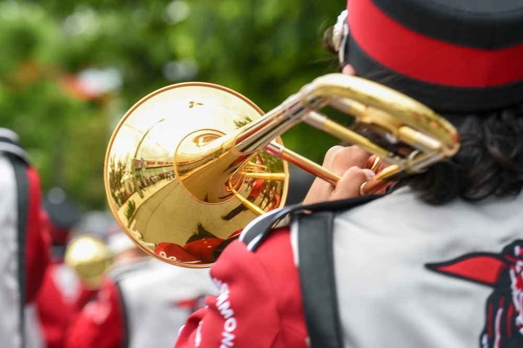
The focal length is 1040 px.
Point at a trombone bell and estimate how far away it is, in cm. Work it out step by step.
Location: (189, 173)
Edge pixels: (184, 266), (193, 82)
Size in pixels = √((193 − 184)² + (266 − 82)²) = 184 px
Actual size ≈ 21.0 cm
Depth = focal length × actual size ÷ size in pixels = 1040 × 21.0 ÷ 184 = 118.7 cm
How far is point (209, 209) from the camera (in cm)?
118.4
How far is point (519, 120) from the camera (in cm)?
100.9
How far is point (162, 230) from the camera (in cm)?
118.5
